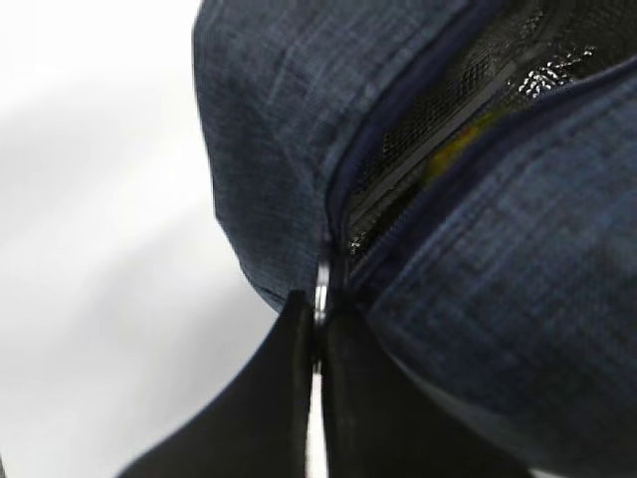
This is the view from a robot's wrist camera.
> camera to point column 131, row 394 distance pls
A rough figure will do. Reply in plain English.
11 inches, roughly.
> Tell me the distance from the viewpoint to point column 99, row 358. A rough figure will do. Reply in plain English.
I'd estimate 11 inches.
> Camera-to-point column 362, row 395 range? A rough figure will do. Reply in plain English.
Maybe 3 inches.
